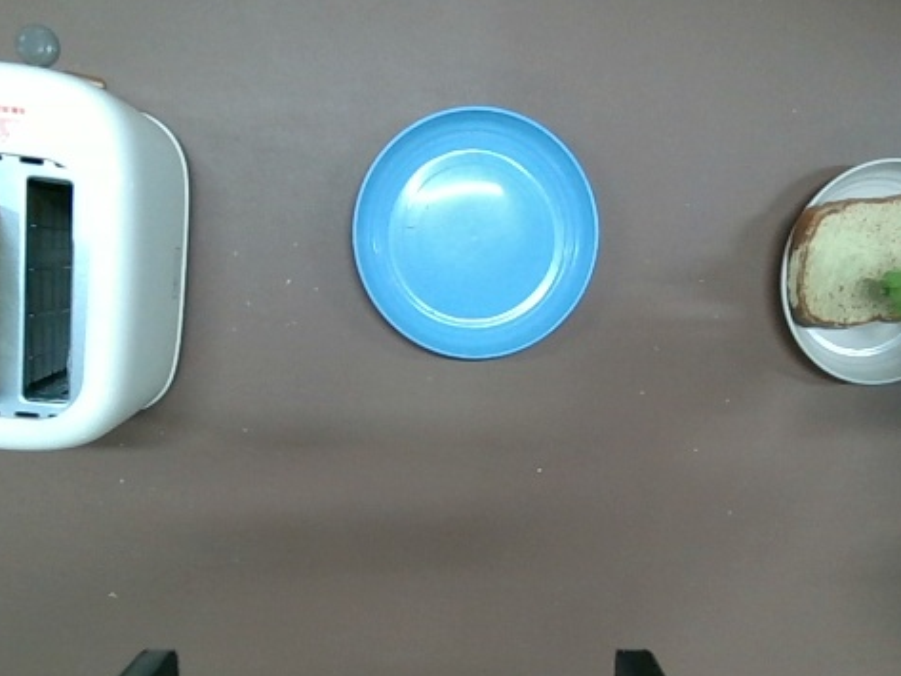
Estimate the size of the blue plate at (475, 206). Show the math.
True size ~ 19.8 cm
Edges: (475, 107), (475, 357)
Apparent size = 357 - 107 = 250 px
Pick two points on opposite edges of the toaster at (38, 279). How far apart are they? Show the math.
True size ~ 21.6 cm
Edges: (38, 69), (38, 448)
Apparent size = 448 - 69 = 379 px
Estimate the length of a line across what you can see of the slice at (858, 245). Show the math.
True size ~ 10.7 cm
Edges: (854, 200), (867, 322)
Apparent size = sqrt((867 - 854)**2 + (322 - 200)**2) = 123 px
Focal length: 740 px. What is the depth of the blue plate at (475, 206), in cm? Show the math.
Depth = focal length * true size / apparent size = 740 * 19.8 / 250 = 58.6 cm
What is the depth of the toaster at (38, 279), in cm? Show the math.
Depth = focal length * true size / apparent size = 740 * 21.6 / 379 = 42.2 cm
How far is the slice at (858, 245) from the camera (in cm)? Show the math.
Depth = focal length * true size / apparent size = 740 * 10.7 / 123 = 64.4 cm
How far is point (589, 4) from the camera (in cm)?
59.4
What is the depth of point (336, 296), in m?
0.61
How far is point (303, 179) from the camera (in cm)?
58.7
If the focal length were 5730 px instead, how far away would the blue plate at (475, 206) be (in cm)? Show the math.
Depth = focal length * true size / apparent size = 5730 * 19.8 / 250 = 453.8 cm
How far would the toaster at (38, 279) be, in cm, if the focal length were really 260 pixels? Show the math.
Depth = focal length * true size / apparent size = 260 * 21.6 / 379 = 14.8 cm
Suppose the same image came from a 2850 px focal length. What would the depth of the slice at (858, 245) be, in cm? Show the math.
Depth = focal length * true size / apparent size = 2850 * 10.7 / 123 = 247.9 cm
